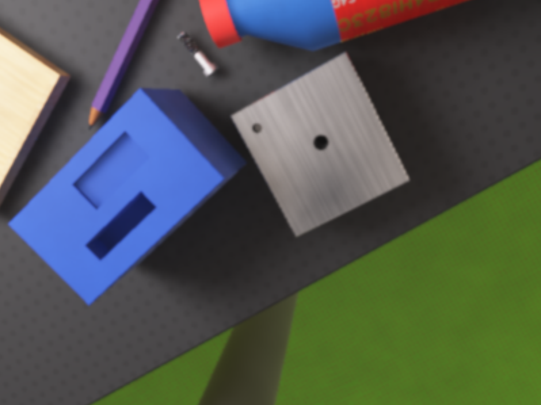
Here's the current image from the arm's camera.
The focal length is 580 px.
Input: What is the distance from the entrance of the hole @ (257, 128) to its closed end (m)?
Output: 0.010
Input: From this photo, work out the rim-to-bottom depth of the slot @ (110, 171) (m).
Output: 0.003
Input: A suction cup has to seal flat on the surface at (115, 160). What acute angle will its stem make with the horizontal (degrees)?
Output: 90
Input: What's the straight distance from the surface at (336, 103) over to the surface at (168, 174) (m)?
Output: 0.098
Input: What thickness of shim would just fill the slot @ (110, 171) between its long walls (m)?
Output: 0.018
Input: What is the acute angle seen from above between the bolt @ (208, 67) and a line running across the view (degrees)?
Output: 49
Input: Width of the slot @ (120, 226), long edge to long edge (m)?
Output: 0.012
